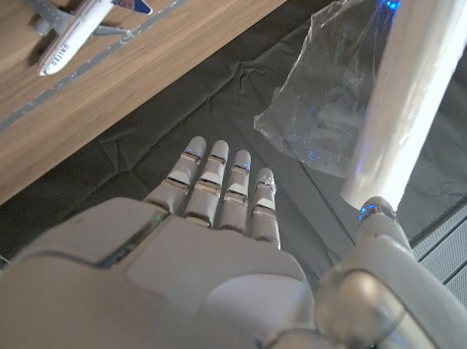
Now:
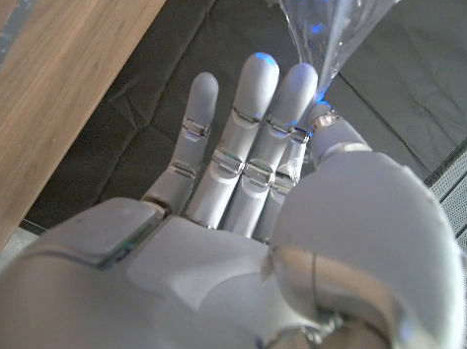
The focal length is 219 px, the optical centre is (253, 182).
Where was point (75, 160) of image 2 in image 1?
[47, 184]
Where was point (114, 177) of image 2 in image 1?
[80, 209]
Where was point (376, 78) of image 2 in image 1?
[335, 182]
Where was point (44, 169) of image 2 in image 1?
[13, 188]
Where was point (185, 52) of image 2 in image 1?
[181, 122]
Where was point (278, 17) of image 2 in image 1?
[265, 117]
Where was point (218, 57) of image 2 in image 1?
[209, 133]
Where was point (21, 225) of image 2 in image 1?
out of view
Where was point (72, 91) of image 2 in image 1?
[69, 134]
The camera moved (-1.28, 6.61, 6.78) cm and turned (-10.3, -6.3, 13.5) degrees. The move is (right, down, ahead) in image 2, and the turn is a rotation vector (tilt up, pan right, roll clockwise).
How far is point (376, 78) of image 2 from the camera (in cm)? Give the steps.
In image 1: (335, 182)
Lens distortion: small, but non-square pixels can throw off triangulation
Depth by eye ≈ 58.0 cm
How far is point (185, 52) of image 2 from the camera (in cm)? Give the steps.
In image 1: (181, 122)
Lens distortion: small, but non-square pixels can throw off triangulation
Depth by eye ≈ 50.5 cm
